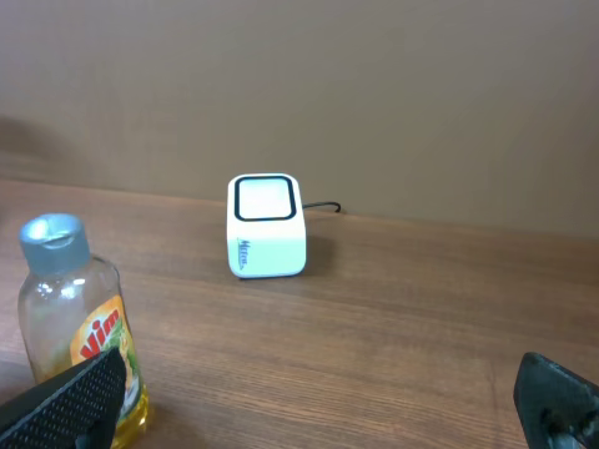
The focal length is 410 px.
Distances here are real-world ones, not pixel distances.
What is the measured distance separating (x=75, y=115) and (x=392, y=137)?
0.53 m

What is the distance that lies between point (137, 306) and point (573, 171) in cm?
58.0

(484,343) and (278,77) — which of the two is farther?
(278,77)

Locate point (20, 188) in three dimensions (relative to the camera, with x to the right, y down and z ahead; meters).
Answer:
(-0.500, -0.064, 0.748)

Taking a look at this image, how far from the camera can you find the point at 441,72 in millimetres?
526

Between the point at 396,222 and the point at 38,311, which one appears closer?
the point at 38,311

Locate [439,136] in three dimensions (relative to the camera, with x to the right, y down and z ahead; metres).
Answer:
(0.200, -0.125, 0.563)

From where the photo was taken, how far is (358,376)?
0.34m

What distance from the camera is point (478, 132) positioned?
547 millimetres

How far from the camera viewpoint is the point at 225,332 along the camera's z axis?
1.298 feet

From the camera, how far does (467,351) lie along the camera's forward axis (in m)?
0.37

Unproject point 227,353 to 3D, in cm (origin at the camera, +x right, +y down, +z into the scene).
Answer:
(-6.4, 11.7, 36.9)

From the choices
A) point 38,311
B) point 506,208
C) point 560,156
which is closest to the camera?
point 38,311

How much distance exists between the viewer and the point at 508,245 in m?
0.55

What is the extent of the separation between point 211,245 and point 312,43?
1.012 feet

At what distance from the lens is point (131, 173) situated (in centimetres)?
72.2

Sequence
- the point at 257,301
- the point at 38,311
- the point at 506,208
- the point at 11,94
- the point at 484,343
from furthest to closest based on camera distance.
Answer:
the point at 11,94 → the point at 506,208 → the point at 257,301 → the point at 484,343 → the point at 38,311

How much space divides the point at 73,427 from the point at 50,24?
29.11 inches

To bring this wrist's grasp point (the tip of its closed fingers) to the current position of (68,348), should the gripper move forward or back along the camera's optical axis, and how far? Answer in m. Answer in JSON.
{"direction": "forward", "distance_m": 0.145}

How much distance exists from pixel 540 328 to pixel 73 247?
0.41 metres

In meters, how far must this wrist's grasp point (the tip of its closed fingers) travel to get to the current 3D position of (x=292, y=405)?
0.25

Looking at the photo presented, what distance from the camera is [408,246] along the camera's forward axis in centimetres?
55.2

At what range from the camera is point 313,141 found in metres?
0.61

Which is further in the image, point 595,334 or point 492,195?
point 492,195

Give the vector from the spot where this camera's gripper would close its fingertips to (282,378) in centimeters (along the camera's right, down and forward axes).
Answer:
(-1.8, 9.5, 24.7)

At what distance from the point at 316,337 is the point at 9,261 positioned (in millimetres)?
406

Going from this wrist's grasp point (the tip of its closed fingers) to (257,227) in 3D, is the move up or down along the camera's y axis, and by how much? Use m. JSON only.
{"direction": "up", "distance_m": 0.031}
